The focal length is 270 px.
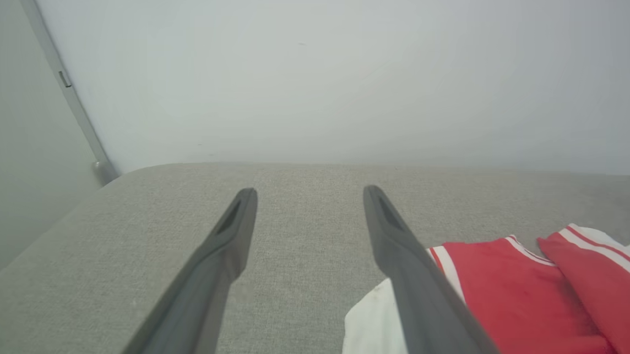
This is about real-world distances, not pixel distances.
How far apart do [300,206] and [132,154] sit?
601 millimetres

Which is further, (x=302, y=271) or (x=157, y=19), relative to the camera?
(x=157, y=19)

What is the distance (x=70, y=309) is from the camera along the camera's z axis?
0.232 metres

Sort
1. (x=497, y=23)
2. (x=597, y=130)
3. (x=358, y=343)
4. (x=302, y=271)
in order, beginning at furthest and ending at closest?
(x=597, y=130) → (x=497, y=23) → (x=302, y=271) → (x=358, y=343)

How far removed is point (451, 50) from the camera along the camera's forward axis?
49.1cm

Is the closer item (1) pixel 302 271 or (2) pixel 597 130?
(1) pixel 302 271

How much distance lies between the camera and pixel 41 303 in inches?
9.39

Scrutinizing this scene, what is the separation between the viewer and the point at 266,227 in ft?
1.005

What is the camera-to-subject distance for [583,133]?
0.540 metres

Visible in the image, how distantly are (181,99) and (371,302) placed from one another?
1.939ft

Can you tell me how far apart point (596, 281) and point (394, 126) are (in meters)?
0.436

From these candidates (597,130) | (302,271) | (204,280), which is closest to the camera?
(204,280)

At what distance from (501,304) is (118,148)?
84.7 centimetres

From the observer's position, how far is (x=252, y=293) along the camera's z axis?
0.236 m

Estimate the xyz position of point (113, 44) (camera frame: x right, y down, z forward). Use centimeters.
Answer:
(-42.6, -28.0, 55.8)

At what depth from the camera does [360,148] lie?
620mm

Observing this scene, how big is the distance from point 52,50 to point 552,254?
0.924 metres

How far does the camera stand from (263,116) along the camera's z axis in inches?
23.96

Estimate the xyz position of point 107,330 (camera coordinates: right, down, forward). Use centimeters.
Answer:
(-16.9, 12.5, 21.4)

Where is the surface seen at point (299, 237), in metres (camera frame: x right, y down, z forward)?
(-0.017, 0.066, 0.292)

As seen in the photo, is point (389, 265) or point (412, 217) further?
point (412, 217)

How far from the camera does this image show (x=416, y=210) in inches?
12.75

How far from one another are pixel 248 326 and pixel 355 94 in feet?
1.546
